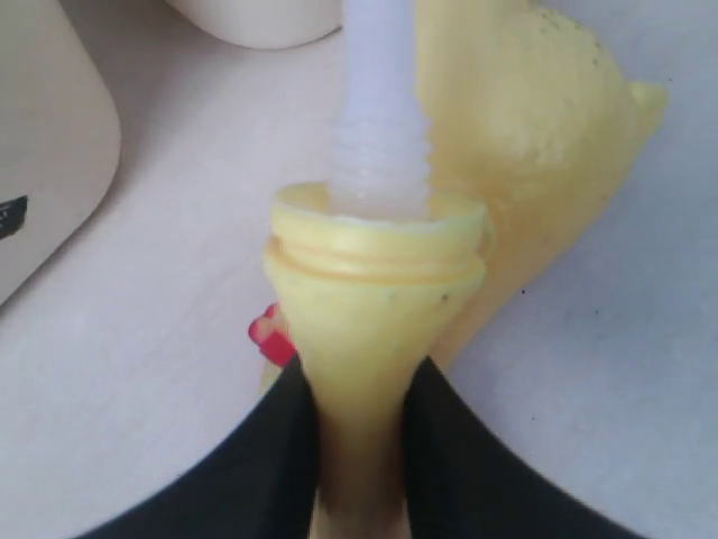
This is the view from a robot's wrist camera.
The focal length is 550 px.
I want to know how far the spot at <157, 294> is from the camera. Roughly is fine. Approximately 20 cm.
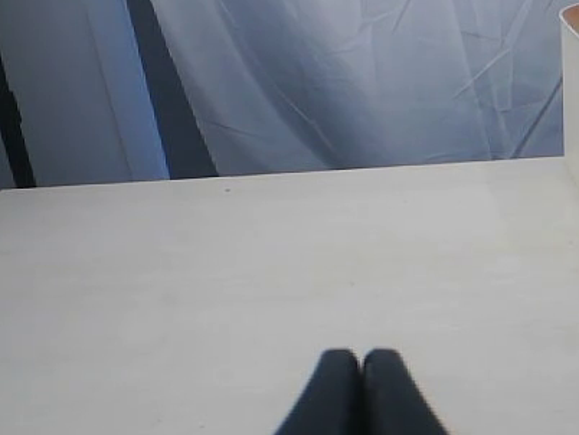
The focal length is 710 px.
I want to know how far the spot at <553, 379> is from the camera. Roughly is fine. Approximately 41 cm.
